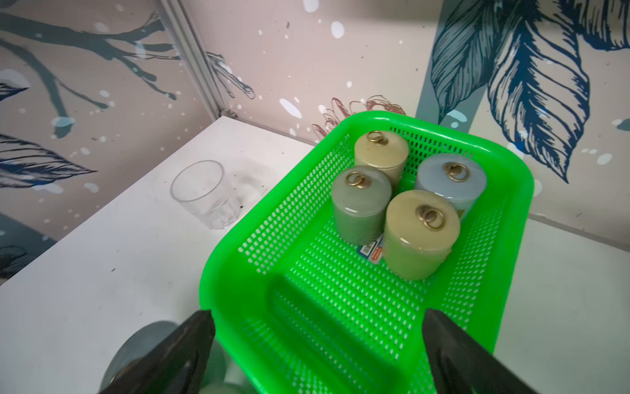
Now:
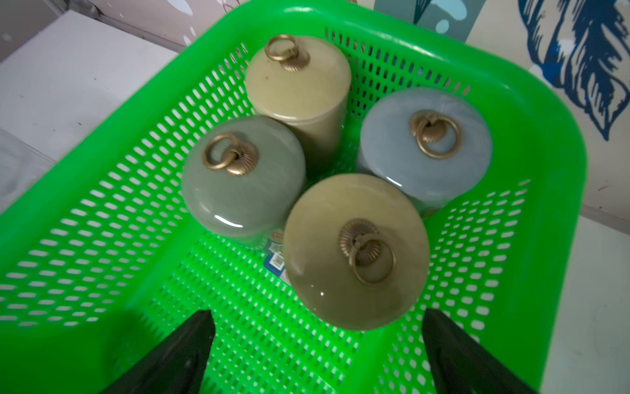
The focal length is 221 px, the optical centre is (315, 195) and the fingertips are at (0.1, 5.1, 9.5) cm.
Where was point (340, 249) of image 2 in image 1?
[416, 215]
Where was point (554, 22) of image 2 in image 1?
[513, 123]
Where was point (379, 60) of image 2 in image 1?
[421, 141]
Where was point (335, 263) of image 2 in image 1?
[415, 221]
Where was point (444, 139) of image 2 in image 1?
[460, 173]
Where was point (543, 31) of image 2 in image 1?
[509, 127]
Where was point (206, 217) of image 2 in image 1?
[341, 209]
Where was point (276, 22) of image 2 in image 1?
[365, 124]
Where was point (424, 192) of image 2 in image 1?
[454, 198]
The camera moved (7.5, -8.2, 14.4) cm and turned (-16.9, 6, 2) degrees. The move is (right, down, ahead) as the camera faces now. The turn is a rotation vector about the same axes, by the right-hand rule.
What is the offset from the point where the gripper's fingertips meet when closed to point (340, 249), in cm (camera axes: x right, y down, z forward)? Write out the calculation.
Match in image 1: (416, 215)
Lens distortion: small
Corrected for the turn = (416, 215) rotated by (16.9, -6, -2) degrees = (390, 146)
Parallax in y = 146 - 249 = -103 px
Pixels from centre = 146 - 195 = -49 px
Depth = (focal length × move down - pixels from centre × move ahead) / parallax = (221 × (-8.2) - (-49) × 14.4) / (-103) = (-1812.2 - (-705.6)) / (-103) = -1106.6 / (-103) = 10.7 cm
Right of the camera = (x - centre x) × depth / focal length = (340 - 315) × 10.7 / 221 = 1.2 cm
Down from the camera = (y - centre y) × depth / focal length = (249 - 195) × 10.7 / 221 = 2.6 cm
From the fingertips = (right, down, depth) - fingertips = (1.2, 2.6, 10.7) - (0.1, 5.1, 9.5) = (1.1, -2.5, 1.2) cm
Between the fingers? no
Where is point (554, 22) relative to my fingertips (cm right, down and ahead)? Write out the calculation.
Match in image 1: (513, 123)
Lens distortion: small
Corrected for the turn = (513, 123) rotated by (16.9, -6, -2) degrees = (497, 44)
Parallax in x = 497 - 554 = -57 px
Pixels from centre = 497 - 315 = 182 px
Depth = (focal length × move right - pixels from centre × move ahead) / parallax = (221 × 7.5 - 182 × 14.4) / (-57) = (1657.5 - 2620.8) / (-57) = -963.3 / (-57) = 16.9 cm
Right of the camera ≈ 18.3 cm
Down from the camera ≈ -12.4 cm
From the fingertips = (right, down, depth) - fingertips = (18.3, -12.4, 16.9) - (0.1, 5.1, 9.5) = (18.2, -17.5, 7.4) cm
Between the fingers? no
